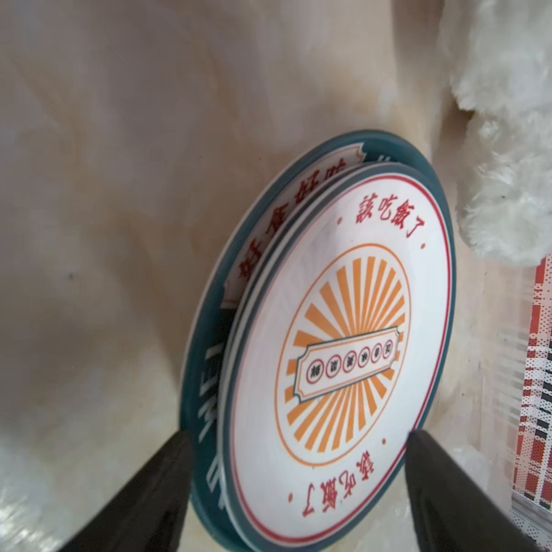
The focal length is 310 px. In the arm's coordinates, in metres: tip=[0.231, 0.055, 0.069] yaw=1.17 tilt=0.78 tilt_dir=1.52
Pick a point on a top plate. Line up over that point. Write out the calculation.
Top plate: pixel (340, 344)
Spot straight below the gripper: (245, 404)
Error right in the picture: about 0.063 m
Error up in the picture: about 0.001 m
Picture right, in the arm's axes = (cos(yaw), sin(yaw)) = (cos(1.17), sin(1.17)) = (0.390, 0.921)
Picture up, in the arm's axes = (-sin(yaw), cos(yaw)) = (-0.921, 0.390)
Move = error right * picture right + error up * picture up = 0.063 * (0.390, 0.921) + 0.001 * (-0.921, 0.390) = (0.024, 0.058) m
Goal = tip + move = (0.231, 0.055) + (0.024, 0.058) = (0.255, 0.113) m
Length of the move = sqrt(0.024^2 + 0.058^2) = 0.063 m
Already lined up (within 0.02 m)? 0.063 >= 0.02, so no
